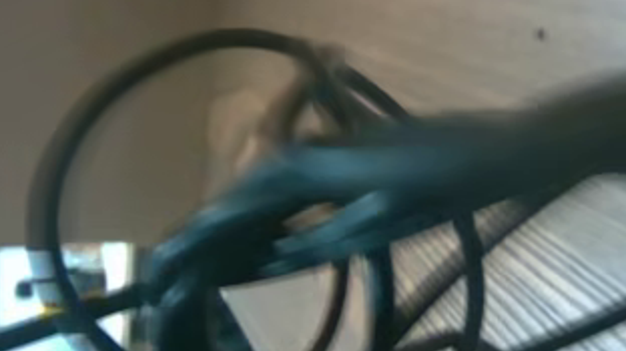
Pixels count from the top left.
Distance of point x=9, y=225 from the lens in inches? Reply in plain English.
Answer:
Along the camera's viewing axis, point x=9, y=225 is 29.9 inches out.
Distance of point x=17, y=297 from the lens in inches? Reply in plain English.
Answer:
Along the camera's viewing axis, point x=17, y=297 is 78.9 inches out.
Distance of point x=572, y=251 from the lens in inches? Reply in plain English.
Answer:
Along the camera's viewing axis, point x=572, y=251 is 10.7 inches out.
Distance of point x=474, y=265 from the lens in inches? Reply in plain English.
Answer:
Along the camera's viewing axis, point x=474, y=265 is 13.2 inches out.
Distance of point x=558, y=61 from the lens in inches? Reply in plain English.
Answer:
Along the camera's viewing axis, point x=558, y=61 is 11.0 inches out.
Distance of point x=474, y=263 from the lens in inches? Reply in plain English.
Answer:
Along the camera's viewing axis, point x=474, y=263 is 13.2 inches out.
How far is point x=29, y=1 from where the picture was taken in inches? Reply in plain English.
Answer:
In this image, the depth of point x=29, y=1 is roughly 26.9 inches.
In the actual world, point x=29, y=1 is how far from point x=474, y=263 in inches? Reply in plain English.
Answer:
Straight-line distance, point x=29, y=1 to point x=474, y=263: 21.2 inches.
